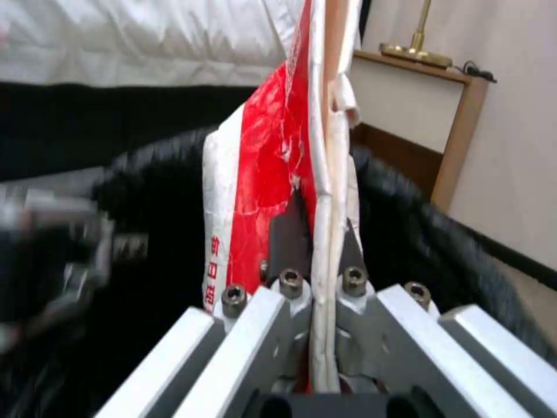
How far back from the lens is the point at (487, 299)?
Around 15 centimeters.
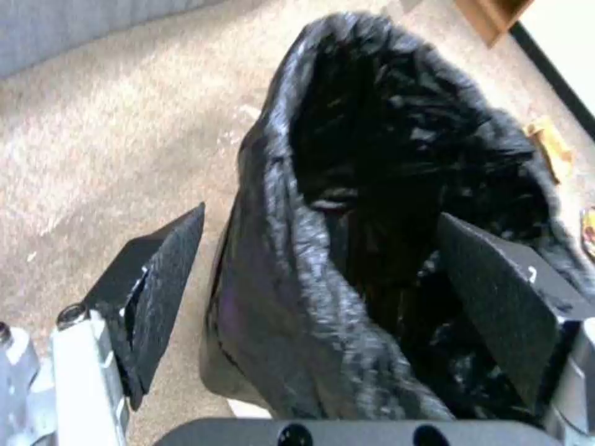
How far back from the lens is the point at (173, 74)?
Around 48 centimeters.
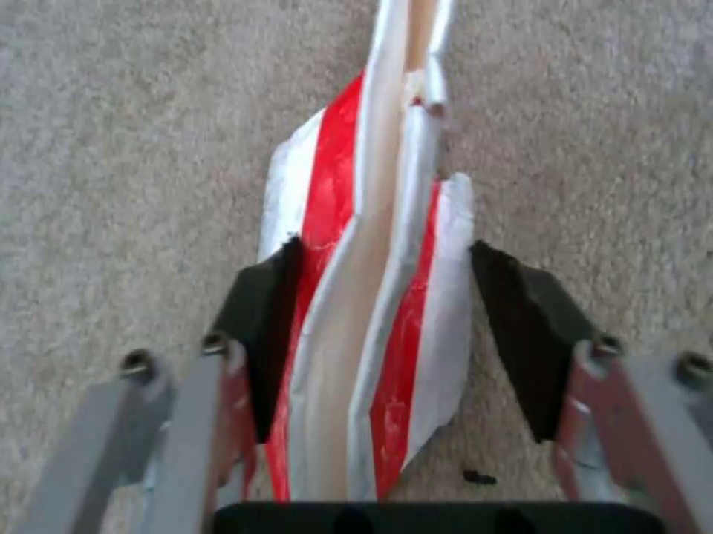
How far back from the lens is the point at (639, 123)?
Around 16 centimeters.
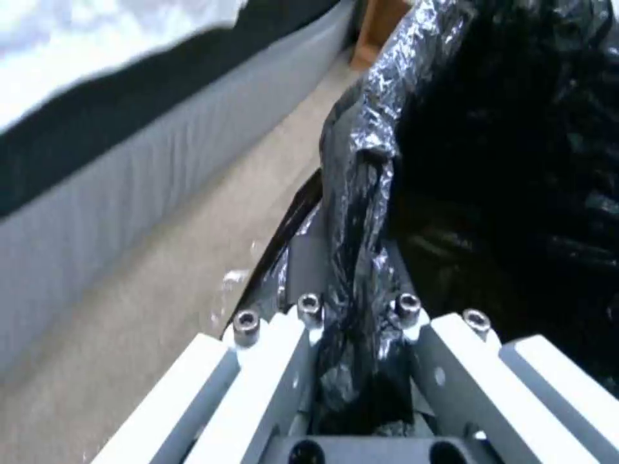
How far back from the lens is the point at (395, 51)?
Around 13 centimeters.
